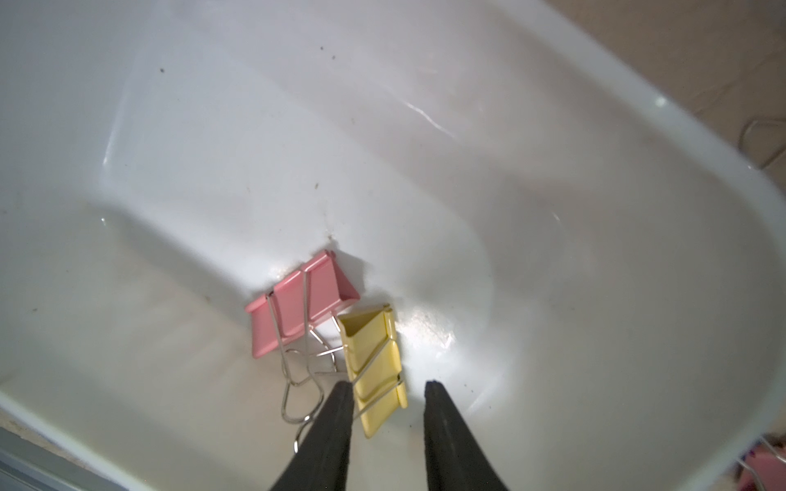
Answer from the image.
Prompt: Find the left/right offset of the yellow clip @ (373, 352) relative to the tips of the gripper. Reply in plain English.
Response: Best guess: 7 mm to the left.

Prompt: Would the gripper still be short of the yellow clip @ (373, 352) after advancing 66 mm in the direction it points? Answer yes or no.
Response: No.

